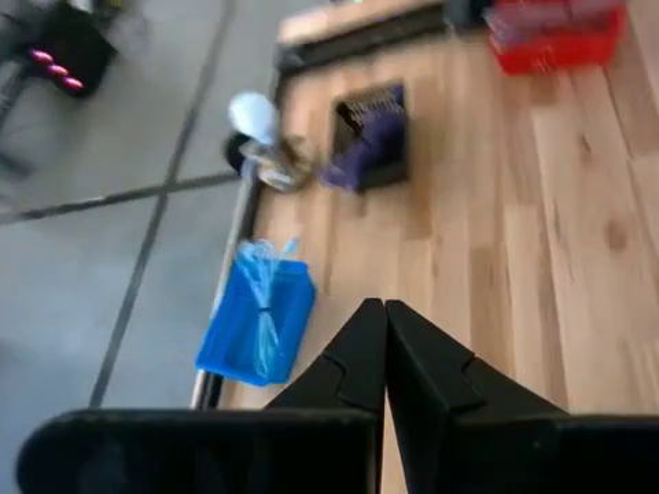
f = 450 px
Q: what depth is pixel [212, 56] at
Use feet.
A: 8.9
Q: Tell me which of pixel [253, 281] and pixel [485, 306] is more distant from the lens.
A: pixel [253, 281]
Q: how far away is pixel [203, 76] from the camera in this shot
Use feet.
A: 8.7
Q: Give the depth of pixel [143, 243] relative to the camera. Use feet.
A: 7.0
